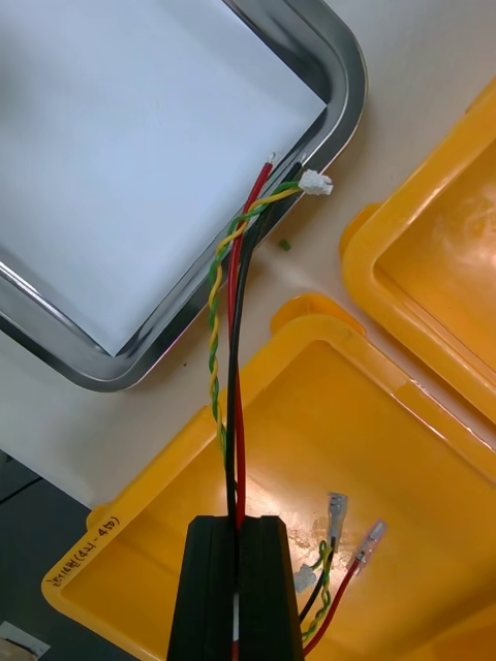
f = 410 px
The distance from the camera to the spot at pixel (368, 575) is 35 centimetres.
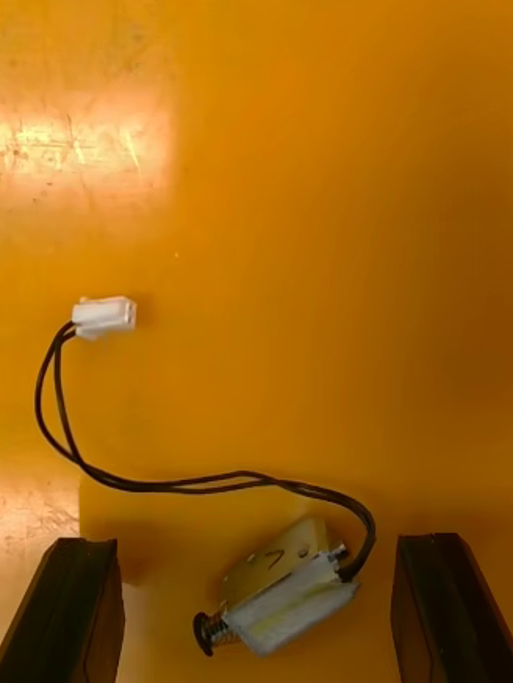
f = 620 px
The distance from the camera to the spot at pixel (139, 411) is 10 centimetres.
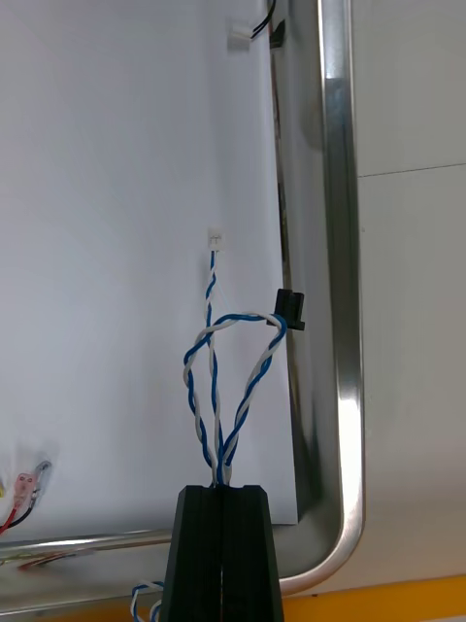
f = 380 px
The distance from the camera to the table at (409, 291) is 18 centimetres.
